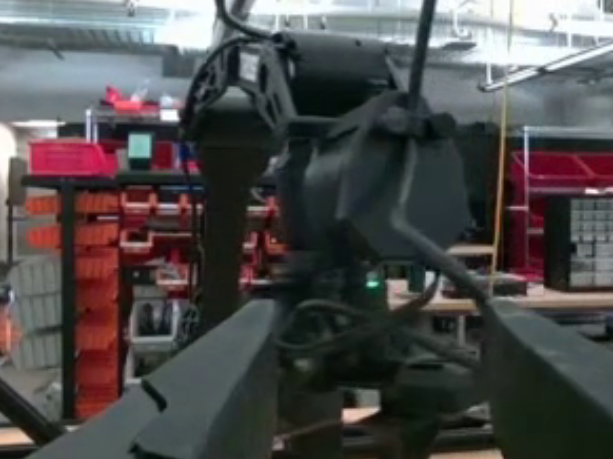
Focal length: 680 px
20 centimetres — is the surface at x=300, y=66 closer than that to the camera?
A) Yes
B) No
B) No
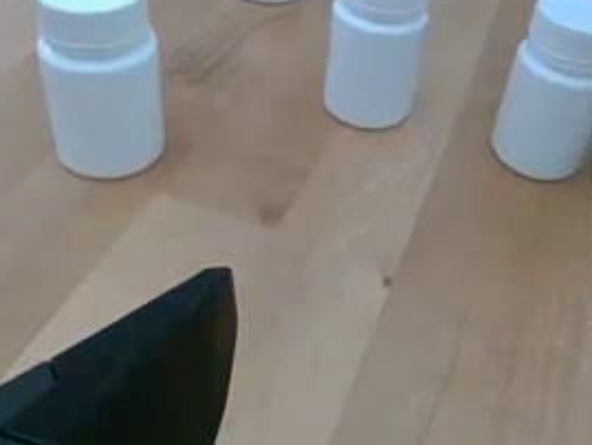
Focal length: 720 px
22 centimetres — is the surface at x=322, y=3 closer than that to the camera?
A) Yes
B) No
B) No
